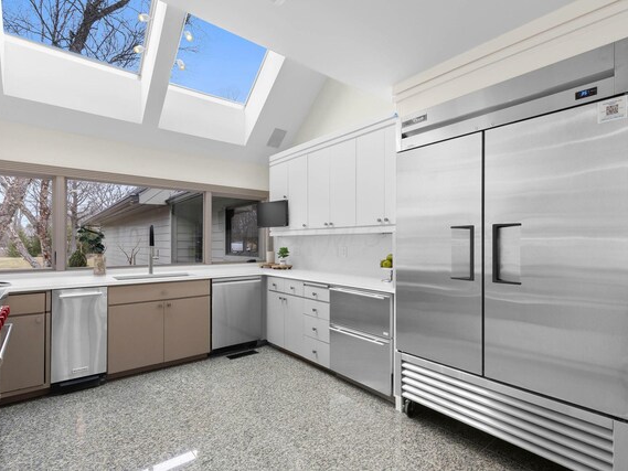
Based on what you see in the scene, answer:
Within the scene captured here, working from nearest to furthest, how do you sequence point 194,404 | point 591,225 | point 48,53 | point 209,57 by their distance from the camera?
point 591,225
point 194,404
point 48,53
point 209,57

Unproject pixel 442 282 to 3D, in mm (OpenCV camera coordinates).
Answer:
(858, 319, 2350)

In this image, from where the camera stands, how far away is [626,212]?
165 cm

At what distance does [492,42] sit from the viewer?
86.8 inches

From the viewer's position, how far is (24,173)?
3329mm

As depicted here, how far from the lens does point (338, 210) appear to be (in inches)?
145

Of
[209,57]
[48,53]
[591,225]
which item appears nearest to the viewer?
[591,225]

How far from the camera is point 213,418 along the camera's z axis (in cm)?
251

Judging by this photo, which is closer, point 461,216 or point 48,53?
point 461,216

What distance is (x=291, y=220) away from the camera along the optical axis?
171 inches

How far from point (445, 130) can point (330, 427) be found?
2.18 meters

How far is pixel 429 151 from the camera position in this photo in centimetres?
246

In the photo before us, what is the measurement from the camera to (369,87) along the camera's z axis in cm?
298

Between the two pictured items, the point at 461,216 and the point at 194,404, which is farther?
the point at 194,404

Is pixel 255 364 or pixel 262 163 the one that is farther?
pixel 262 163

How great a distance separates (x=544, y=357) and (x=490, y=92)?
1.56m

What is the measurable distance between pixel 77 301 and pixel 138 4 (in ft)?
9.02

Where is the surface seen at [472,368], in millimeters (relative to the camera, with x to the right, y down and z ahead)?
(989, 833, 2183)

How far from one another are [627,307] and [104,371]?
3.74 m

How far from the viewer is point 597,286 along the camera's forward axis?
172 centimetres

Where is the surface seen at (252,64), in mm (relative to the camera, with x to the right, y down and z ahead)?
(-747, -2059, 4192)

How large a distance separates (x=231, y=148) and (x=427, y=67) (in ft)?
9.05

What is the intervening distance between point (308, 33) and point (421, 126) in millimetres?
1010
